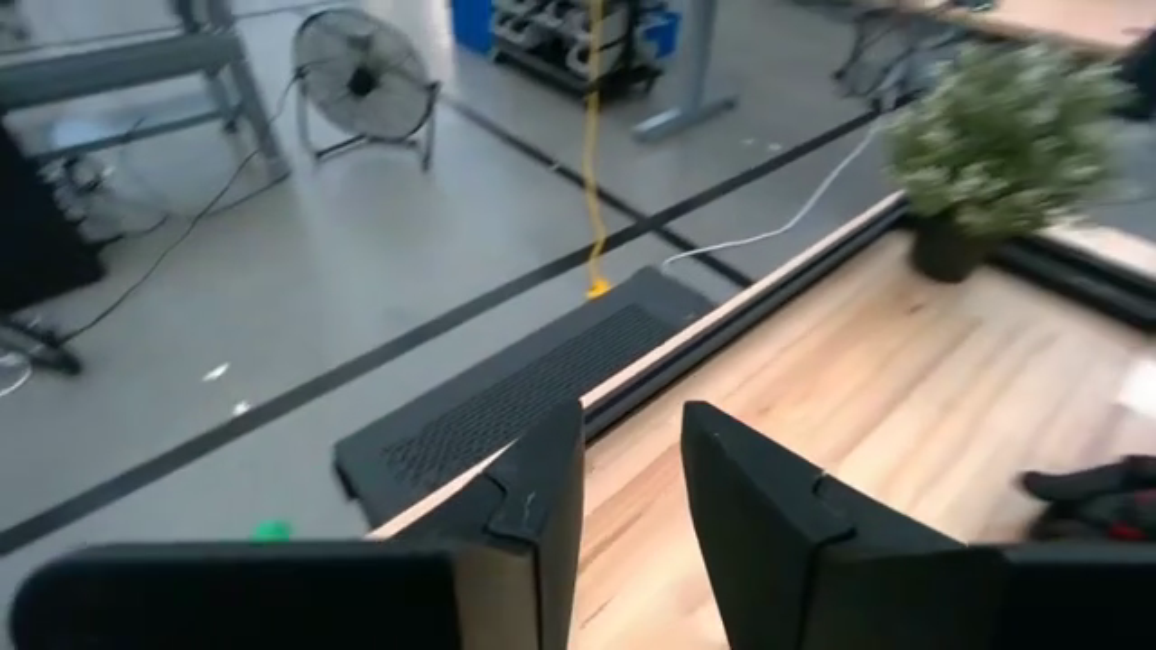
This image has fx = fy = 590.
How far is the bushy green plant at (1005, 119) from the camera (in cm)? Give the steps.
Actual span ≈ 15.8 cm
Edge pixels: (982, 235), (1019, 49)
Span in the image = √((1019 − 982)² + (235 − 49)²) = 190 px
Distance from the camera = focal length × actual span / span in the image = 590 × 15.8 / 190 = 49.1 cm
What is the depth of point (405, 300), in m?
1.872
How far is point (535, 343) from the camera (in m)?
0.754
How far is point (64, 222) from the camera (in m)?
1.792
